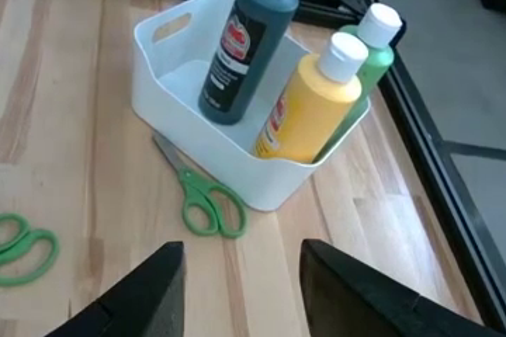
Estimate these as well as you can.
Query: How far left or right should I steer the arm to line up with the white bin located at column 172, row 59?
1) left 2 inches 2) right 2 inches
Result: 1
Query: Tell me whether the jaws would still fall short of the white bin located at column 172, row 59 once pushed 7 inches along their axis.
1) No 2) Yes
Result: 2
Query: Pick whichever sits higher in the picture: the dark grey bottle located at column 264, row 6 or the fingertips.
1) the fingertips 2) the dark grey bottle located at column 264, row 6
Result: 2
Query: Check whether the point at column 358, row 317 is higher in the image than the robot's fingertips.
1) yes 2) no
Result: 2
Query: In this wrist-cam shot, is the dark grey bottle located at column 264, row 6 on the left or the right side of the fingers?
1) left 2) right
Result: 2
